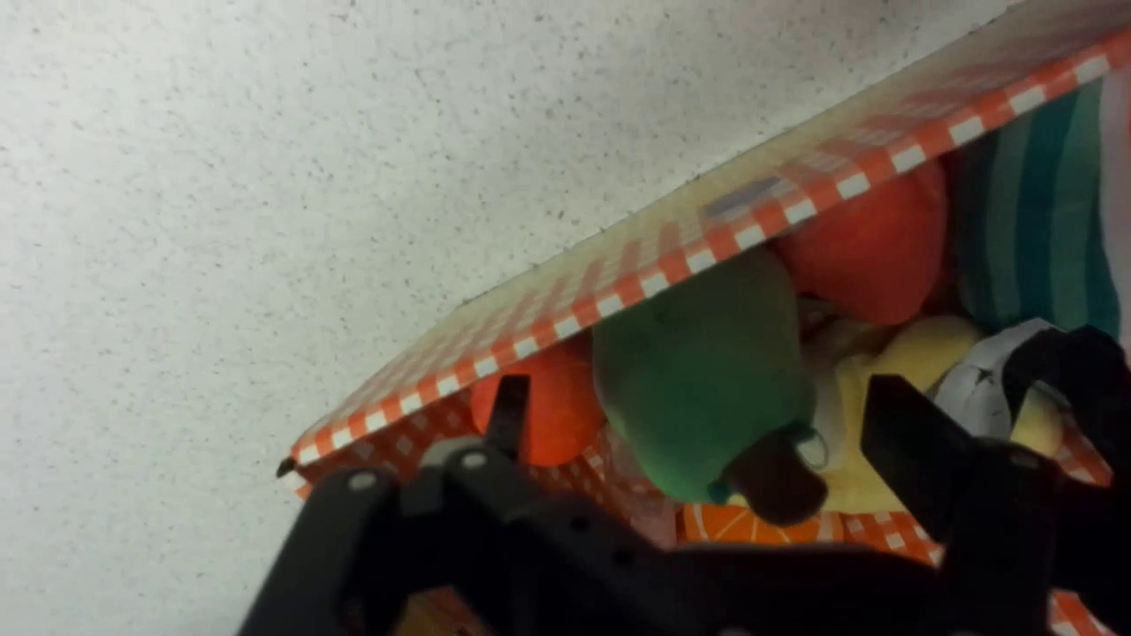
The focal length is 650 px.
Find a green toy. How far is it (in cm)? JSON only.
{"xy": [698, 370], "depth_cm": 15.3}
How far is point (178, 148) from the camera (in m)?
0.222
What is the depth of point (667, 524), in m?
0.273
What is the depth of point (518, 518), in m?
0.094
